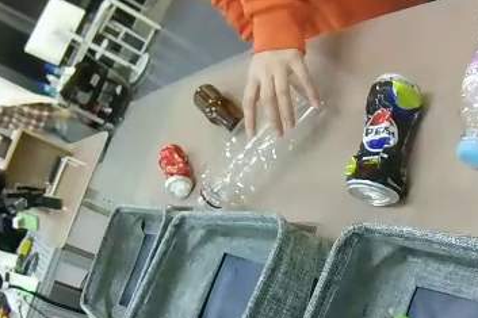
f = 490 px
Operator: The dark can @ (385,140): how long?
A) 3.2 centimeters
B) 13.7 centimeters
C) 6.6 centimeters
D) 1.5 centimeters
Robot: B) 13.7 centimeters
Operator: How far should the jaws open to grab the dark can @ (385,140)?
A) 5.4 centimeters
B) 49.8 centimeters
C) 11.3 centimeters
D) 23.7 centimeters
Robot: A) 5.4 centimeters
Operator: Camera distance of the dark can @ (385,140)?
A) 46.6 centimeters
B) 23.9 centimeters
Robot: A) 46.6 centimeters
